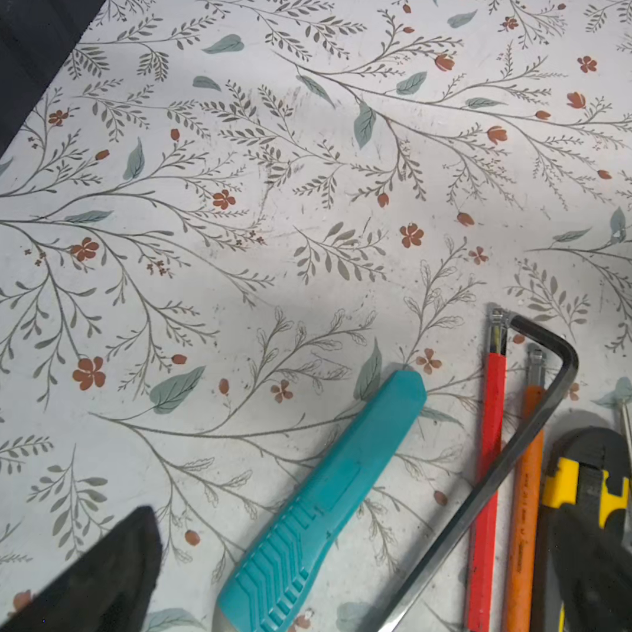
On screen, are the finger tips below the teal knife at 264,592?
No.
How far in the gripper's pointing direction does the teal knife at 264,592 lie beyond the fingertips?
4.8 centimetres more.
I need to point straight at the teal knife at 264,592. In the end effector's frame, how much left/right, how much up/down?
It's 4.0 centimetres to the left and 10.9 centimetres down.
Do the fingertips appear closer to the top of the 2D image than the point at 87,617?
Yes.
